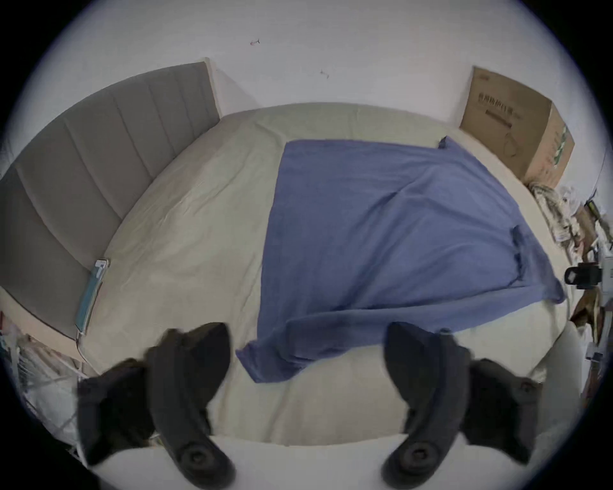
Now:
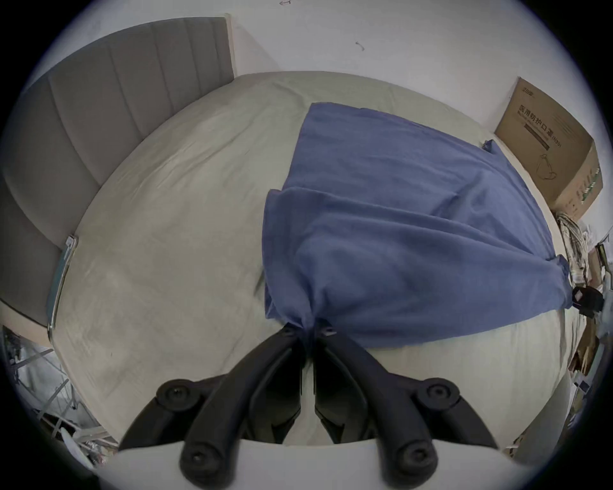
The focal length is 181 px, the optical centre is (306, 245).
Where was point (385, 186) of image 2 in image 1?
[338, 197]
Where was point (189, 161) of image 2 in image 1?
[203, 196]
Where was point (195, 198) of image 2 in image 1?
[215, 220]
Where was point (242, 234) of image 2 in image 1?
[249, 238]
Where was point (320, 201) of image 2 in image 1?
[294, 213]
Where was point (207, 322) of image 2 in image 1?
[232, 288]
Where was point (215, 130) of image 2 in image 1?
[217, 172]
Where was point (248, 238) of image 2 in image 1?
[254, 239]
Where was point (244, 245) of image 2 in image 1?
[251, 243]
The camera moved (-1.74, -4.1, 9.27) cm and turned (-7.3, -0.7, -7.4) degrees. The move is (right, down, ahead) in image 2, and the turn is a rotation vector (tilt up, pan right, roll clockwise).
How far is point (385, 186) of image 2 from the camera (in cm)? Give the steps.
In image 1: (338, 197)
Lens distortion: too large to triangulate
Estimated depth ~ 17.4 cm
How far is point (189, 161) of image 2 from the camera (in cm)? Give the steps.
In image 1: (203, 196)
Lens distortion: too large to triangulate
Estimated depth ~ 19.6 cm
